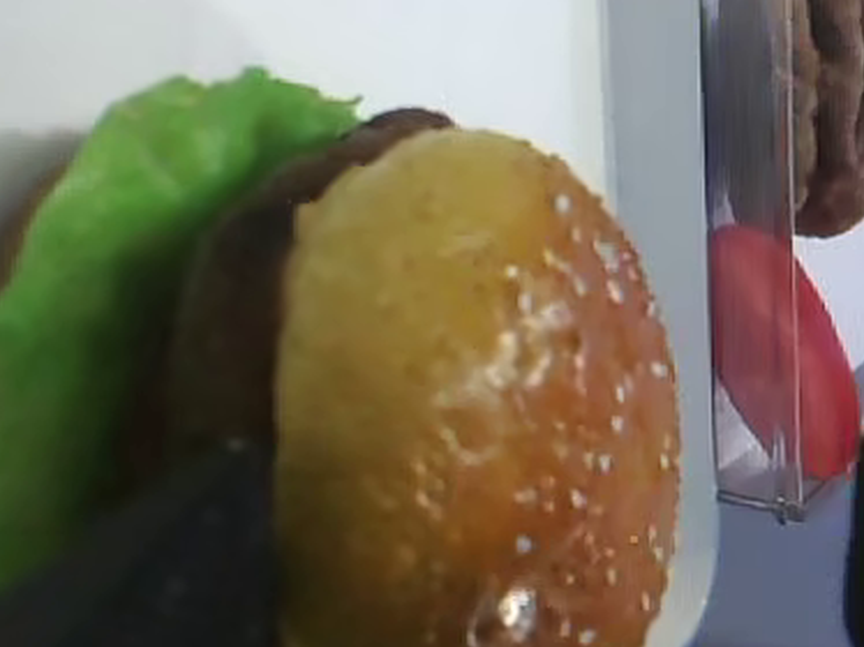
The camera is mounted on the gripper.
Q: How far above or below the gripper's pointing line does the smooth bun at 474,410 sit in the in-hand camera?
A: Around 18 mm up, I think.
Q: how far sideways is the smooth bun at 474,410 from the tool tip
A: Maybe 9 mm left.
